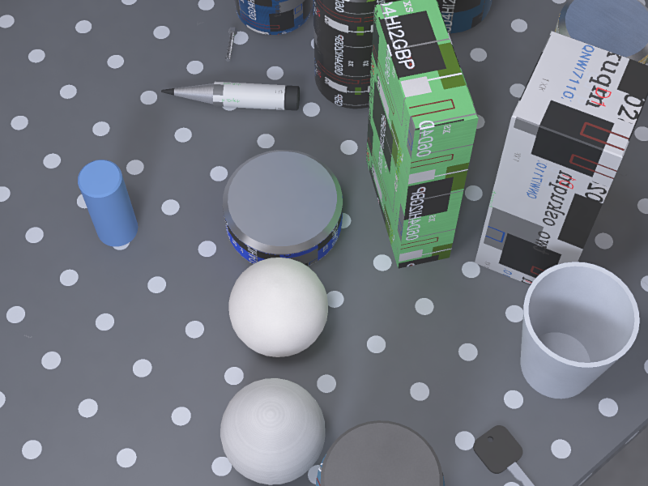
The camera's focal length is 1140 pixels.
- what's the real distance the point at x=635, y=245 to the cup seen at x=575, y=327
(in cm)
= 9.1
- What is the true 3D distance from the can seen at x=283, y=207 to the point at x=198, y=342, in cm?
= 11.0
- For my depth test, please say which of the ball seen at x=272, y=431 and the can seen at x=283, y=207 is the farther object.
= can
